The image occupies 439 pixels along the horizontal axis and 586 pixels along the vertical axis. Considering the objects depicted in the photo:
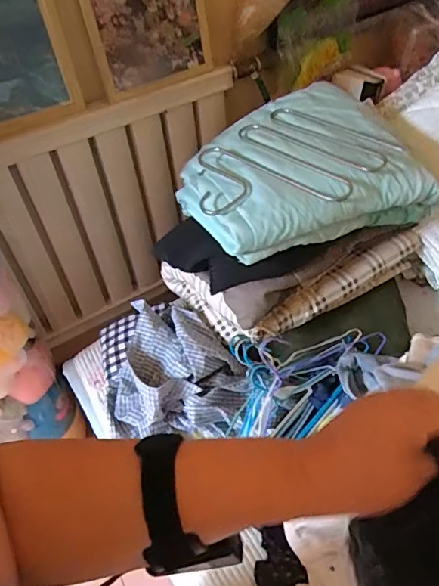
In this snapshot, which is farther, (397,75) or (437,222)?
(397,75)

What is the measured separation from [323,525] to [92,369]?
63.2cm

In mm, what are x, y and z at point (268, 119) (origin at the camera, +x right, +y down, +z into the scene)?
(106, -372, 994)

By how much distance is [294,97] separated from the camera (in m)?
1.031

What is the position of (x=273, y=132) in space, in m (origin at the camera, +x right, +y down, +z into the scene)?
(0.113, -0.334, 0.962)

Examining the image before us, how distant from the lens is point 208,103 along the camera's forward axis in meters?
1.211

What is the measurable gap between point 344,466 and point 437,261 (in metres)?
0.935

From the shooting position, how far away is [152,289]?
1496mm

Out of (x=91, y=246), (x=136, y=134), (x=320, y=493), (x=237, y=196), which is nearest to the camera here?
(x=320, y=493)

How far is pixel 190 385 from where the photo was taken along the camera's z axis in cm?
90.4

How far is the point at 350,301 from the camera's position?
108.1 cm

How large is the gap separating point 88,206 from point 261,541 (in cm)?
94.5

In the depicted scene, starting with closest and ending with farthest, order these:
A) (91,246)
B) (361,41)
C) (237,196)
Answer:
(237,196) < (91,246) < (361,41)

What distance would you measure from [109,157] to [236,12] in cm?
48.1

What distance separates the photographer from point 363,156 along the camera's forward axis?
86.6cm

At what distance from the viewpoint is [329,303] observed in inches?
39.20

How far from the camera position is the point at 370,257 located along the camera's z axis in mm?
1045

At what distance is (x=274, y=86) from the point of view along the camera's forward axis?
4.495 ft

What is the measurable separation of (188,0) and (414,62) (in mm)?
767

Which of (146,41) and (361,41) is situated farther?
(361,41)

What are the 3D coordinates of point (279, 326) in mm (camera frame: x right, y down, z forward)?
(124, 69, 956)

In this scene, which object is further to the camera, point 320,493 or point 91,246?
point 91,246

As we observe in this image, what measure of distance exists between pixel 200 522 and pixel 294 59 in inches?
52.34
